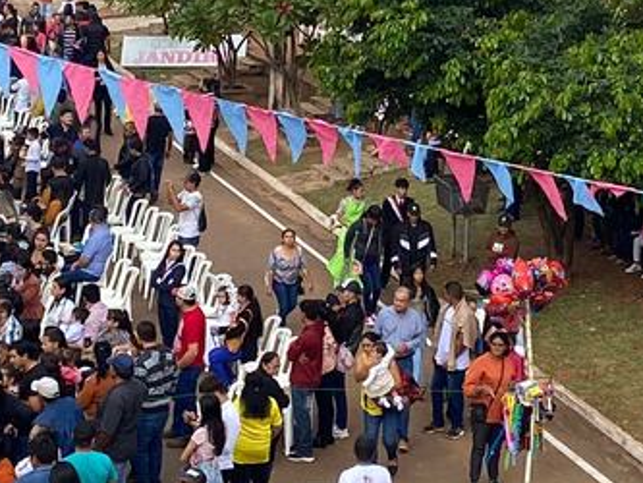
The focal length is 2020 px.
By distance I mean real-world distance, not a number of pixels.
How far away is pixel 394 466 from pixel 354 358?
3.78 ft

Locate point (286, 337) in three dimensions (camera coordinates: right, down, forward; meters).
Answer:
(-0.30, 0.83, 17.61)

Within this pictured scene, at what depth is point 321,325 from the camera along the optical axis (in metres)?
16.3

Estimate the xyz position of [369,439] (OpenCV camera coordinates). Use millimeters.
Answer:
(356, 1453, 14897)

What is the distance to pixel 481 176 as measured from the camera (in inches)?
892

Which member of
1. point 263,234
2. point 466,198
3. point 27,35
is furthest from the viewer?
point 27,35

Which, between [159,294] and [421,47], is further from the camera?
[421,47]

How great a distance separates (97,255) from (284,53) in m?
10.6

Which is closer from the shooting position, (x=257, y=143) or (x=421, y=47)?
(x=421, y=47)

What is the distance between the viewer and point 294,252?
759 inches

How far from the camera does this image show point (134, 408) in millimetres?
14059

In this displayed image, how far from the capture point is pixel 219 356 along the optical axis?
1570 cm

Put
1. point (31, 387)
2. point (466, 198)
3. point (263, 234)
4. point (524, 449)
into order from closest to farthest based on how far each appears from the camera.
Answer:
point (31, 387)
point (524, 449)
point (466, 198)
point (263, 234)

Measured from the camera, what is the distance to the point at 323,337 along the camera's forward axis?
16.3 metres

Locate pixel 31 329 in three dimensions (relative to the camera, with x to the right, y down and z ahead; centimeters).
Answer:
(-233, 70, 1629)

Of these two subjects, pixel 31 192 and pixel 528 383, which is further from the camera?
pixel 31 192

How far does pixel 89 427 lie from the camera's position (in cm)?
1412

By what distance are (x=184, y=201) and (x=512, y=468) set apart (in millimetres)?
5150

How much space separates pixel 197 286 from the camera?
766 inches

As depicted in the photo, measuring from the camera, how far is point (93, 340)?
16.0 meters

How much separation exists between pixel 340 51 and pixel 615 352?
19.0 ft

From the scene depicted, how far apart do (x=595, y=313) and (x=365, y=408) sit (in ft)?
19.8

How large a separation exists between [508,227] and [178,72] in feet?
49.1
